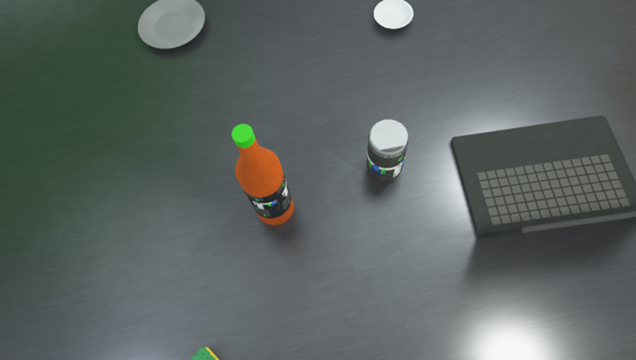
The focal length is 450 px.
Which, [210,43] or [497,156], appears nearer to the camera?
[497,156]

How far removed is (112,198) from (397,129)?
0.61 metres

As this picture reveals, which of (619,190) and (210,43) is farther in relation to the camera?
(210,43)

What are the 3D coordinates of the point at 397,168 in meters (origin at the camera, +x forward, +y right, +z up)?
(0.875, 0.156, 0.023)

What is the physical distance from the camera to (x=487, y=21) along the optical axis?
1071 millimetres

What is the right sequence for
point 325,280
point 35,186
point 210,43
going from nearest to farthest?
point 325,280
point 35,186
point 210,43

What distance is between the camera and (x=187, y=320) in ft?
2.74

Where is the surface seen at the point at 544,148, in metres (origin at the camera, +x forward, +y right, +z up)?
(0.912, 0.460, 0.063)

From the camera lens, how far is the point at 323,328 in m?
0.81

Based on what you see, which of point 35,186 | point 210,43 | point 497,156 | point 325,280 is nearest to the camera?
point 325,280

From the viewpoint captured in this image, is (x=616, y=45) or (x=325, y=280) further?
(x=616, y=45)

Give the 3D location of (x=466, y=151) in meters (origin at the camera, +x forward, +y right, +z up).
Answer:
(0.922, 0.305, 0.058)

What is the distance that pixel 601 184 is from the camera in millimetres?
873

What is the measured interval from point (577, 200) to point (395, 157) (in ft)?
1.21

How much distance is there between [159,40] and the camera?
3.626ft

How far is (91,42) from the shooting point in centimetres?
113.1

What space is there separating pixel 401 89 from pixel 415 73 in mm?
54

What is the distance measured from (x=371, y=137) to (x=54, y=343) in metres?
0.70

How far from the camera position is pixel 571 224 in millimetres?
653

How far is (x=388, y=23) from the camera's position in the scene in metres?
1.08

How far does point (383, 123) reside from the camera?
2.714 ft

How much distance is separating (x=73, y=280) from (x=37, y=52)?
2.034ft

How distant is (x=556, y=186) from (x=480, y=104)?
23.3 cm
